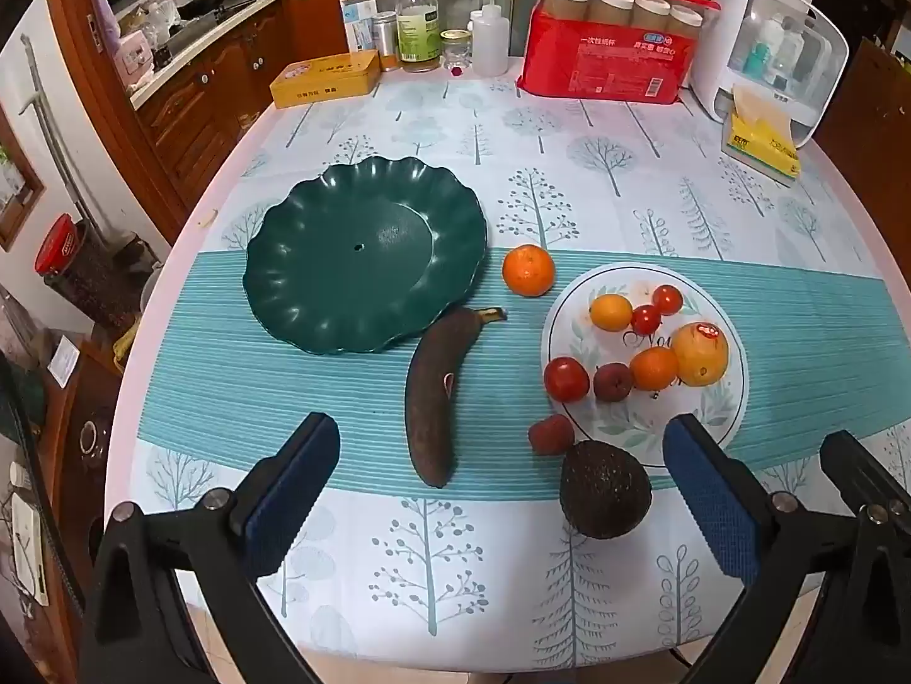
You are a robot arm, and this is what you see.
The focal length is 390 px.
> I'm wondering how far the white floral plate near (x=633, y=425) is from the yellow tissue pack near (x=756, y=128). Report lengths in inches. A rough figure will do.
20 in
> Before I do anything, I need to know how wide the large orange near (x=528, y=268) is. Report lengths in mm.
44 mm
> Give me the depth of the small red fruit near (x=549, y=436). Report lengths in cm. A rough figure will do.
25 cm
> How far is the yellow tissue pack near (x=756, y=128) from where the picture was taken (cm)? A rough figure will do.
45 cm
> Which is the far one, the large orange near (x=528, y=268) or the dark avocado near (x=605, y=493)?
the large orange
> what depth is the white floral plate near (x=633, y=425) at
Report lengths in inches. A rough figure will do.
11 in
